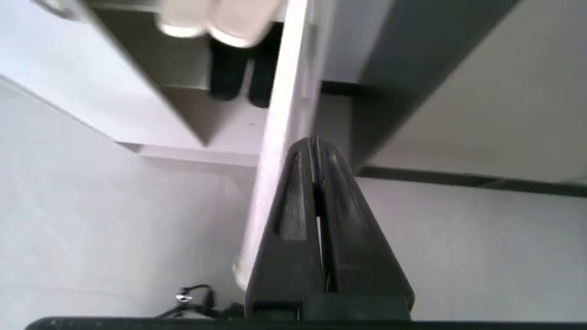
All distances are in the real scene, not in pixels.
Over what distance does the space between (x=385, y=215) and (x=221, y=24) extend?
854 millimetres

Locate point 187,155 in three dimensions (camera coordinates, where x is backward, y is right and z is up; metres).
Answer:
(-1.058, -0.365, 0.027)

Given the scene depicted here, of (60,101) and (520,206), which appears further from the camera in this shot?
(520,206)

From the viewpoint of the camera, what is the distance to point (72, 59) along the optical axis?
1.538 feet

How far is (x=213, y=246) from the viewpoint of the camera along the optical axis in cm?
102.1

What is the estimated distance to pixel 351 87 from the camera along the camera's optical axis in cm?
108.8

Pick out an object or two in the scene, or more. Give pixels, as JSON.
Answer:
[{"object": "open door", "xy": [287, 83]}]

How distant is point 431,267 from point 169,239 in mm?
913

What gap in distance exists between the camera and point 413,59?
1.787ft

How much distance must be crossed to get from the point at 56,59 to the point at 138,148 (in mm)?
615

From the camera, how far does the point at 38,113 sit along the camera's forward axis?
109.5 cm

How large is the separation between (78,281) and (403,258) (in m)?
1.108

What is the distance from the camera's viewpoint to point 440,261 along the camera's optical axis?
102.1 centimetres

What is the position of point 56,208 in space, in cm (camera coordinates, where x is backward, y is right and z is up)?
(-103.6, -82.2, -16.1)

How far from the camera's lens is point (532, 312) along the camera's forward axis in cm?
99.6

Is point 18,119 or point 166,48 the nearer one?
point 166,48

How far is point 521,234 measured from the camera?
3.422 feet
